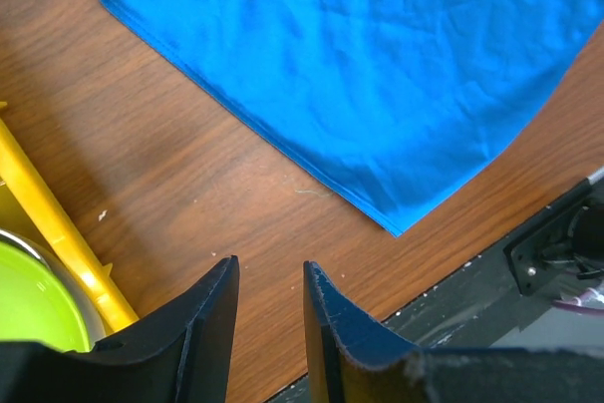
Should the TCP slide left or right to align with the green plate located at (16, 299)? left
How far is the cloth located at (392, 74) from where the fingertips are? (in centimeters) 24.2 cm
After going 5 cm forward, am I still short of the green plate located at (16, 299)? no
